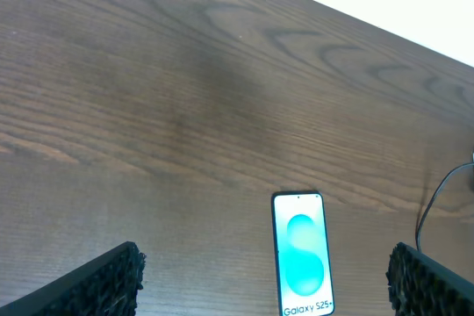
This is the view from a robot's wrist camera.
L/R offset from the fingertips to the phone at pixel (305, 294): 48mm to the right
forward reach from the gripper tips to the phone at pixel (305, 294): 176mm
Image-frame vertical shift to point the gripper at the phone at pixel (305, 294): down
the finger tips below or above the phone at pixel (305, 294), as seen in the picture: above
